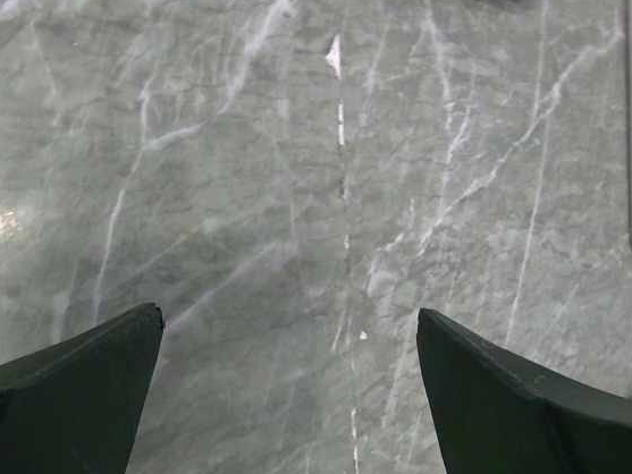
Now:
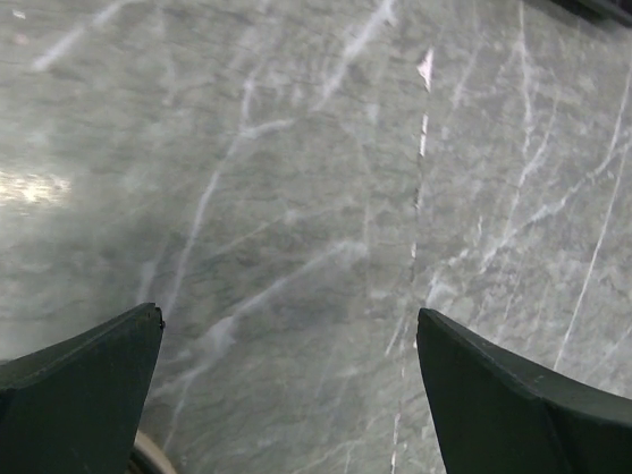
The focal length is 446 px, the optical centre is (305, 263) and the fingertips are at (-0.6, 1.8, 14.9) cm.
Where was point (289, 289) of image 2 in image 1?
[219, 300]
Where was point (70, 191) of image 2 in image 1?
out of view
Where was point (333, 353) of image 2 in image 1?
[276, 358]
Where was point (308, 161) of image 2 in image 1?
[220, 166]
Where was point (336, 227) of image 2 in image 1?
[261, 229]
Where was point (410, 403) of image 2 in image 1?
[364, 395]
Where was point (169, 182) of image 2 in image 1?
[70, 206]
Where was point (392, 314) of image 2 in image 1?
[333, 310]
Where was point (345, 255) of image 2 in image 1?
[275, 256]
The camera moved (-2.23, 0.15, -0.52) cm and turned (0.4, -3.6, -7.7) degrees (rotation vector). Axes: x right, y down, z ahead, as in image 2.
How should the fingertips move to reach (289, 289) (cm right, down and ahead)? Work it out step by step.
In image 1: (219, 300)
Lens distortion: small
Without the rotation = (219, 300) rotated by (-0.4, 3.6, 7.7) degrees = (243, 293)
Shift in x = 243 - 289 = -46 px
Pixels from centre = 243 - 305 = -62 px
Depth = (focal length * move right - pixels from centre * move ahead) / shift = (446 * (-2.23) - (-62) * (-0.52)) / (-46) = (-994.58 - 32.24) / (-46) = -1026.82 / (-46) = 22.3 cm
Right of the camera = (x - centre x) * depth / focal length = (289 - 305) * 22.3 / 446 = -0.8 cm
Down from the camera = (y - centre y) * depth / focal length = (289 - 263) * 22.3 / 446 = 1.3 cm
From the fingertips = (right, down, depth) - fingertips = (-0.8, 1.3, 22.3) - (-0.6, 1.8, 14.9) = (-0.2, -0.5, 7.4) cm
Is that point where the fingertips would close? no
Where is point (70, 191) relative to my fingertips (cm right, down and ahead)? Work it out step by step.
In image 1: out of view, so can't triangulate
Estimated depth: about 17.5 cm
Right of the camera = (x - centre x) * depth / focal length = (70 - 305) * 17.5 / 446 = -9.2 cm
Down from the camera = (y - centre y) * depth / focal length = (191 - 263) * 17.5 / 446 = -2.8 cm
From the fingertips = (right, down, depth) - fingertips = (-9.2, -2.8, 17.5) - (-0.6, 1.8, 14.9) = (-8.6, -4.6, 2.6) cm
Is that point where the fingertips would close? no
